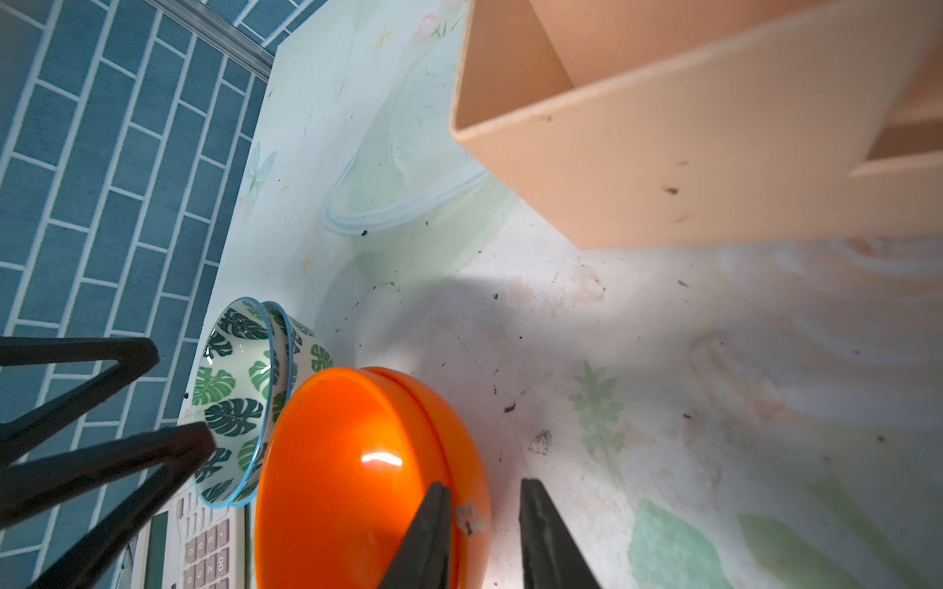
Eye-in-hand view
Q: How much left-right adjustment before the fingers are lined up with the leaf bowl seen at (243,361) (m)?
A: 0.186 m left, approximately.
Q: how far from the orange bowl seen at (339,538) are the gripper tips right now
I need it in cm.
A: About 10.9 cm from the orange bowl seen at (339,538).
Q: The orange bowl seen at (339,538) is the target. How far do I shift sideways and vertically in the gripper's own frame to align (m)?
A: Aligning the claw with the orange bowl seen at (339,538) in the gripper's own frame takes 0.067 m left and 0.079 m down.
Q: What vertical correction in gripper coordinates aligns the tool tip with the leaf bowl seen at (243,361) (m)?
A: The gripper's vertical error to the leaf bowl seen at (243,361), expressed in its own frame, is 0.068 m down.
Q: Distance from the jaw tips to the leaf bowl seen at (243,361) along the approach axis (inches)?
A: About 6.0 in, forward only.
